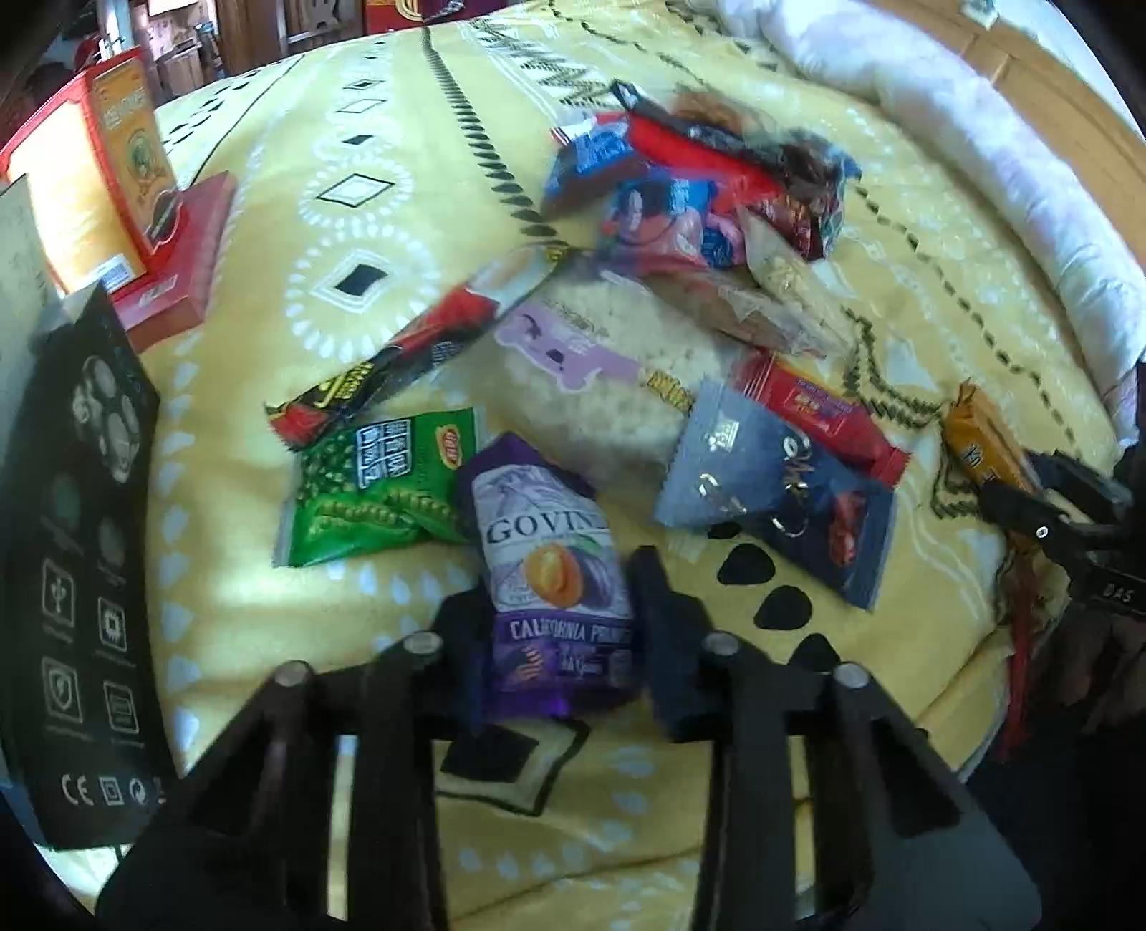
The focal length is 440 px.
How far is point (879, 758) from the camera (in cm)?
4.4
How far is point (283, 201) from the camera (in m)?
0.20
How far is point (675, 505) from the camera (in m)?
0.12
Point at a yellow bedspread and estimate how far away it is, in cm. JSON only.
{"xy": [401, 215], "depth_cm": 19.8}
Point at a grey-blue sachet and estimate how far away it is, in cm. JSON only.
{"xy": [781, 494], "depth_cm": 11.9}
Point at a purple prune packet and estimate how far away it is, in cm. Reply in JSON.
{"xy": [551, 566], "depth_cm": 9.3}
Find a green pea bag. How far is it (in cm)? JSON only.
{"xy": [372, 494], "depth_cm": 12.1}
